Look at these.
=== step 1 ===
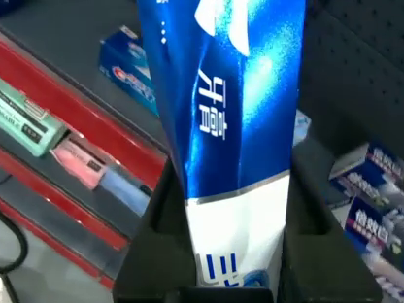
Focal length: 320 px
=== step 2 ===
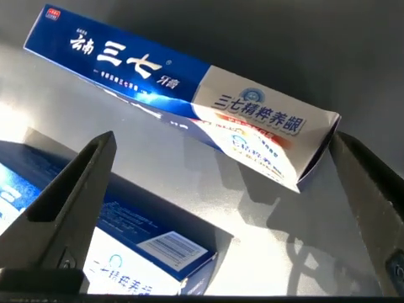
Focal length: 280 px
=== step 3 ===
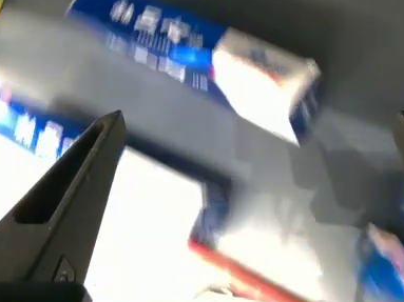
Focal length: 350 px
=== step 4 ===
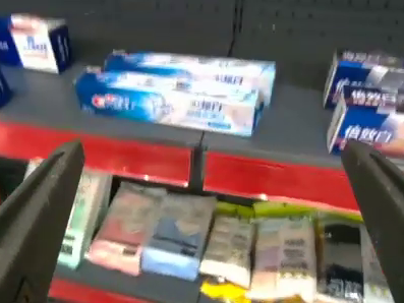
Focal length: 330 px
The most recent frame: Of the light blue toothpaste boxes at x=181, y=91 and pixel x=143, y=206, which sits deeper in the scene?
pixel x=143, y=206
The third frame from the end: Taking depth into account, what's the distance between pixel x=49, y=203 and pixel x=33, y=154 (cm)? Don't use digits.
twenty-two centimetres
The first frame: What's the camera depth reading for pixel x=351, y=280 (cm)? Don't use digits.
seven centimetres
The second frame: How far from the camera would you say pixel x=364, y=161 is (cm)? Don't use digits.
ten centimetres
